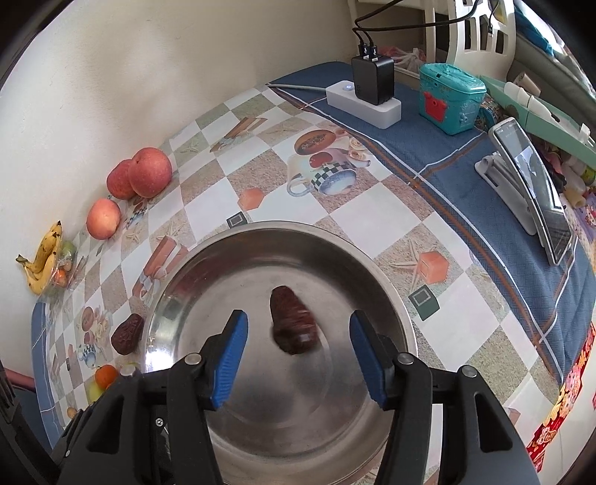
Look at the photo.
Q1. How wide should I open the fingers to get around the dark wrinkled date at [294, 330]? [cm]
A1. 3.0 centimeters

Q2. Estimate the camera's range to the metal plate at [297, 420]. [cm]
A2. 15.1 centimeters

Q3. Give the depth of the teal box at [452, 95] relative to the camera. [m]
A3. 0.178 meters

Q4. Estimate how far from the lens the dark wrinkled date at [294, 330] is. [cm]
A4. 15.2 centimeters

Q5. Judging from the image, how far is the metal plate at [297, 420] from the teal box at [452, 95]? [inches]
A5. 15.0 inches

